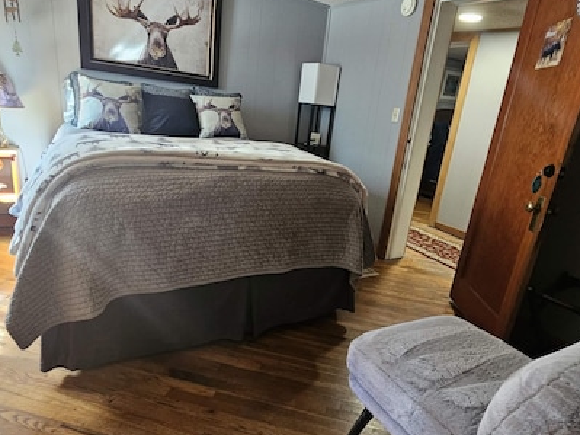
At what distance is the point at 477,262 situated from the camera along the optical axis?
2338mm

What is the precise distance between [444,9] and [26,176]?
3361 mm

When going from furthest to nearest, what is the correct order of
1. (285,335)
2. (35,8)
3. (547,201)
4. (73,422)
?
(35,8), (285,335), (547,201), (73,422)

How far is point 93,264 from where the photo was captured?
4.93ft

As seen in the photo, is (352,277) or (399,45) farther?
(399,45)

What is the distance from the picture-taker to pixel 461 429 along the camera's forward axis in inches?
38.8

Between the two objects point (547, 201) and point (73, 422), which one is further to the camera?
point (547, 201)

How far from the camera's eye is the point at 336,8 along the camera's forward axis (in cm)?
382

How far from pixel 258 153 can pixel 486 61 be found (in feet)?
10.0

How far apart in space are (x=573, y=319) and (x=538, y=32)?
149 centimetres

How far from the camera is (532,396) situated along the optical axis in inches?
30.9

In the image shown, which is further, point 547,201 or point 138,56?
point 138,56

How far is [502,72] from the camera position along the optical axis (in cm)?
382

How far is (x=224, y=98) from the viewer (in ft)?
10.6

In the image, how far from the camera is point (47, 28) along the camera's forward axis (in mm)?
2916

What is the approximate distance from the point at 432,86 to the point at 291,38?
1.49 m

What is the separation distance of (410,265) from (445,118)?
3634 millimetres

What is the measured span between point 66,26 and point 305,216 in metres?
2.40

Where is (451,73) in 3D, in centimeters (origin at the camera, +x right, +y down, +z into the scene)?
(246, -216, 604)

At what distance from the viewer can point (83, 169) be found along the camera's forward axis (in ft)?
5.04

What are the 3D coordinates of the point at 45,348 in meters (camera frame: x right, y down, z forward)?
(-0.96, 0.52, 1.51)

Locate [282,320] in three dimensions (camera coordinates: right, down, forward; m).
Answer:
(-0.04, 0.56, 2.06)

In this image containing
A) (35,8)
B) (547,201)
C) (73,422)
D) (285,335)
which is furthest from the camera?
(35,8)
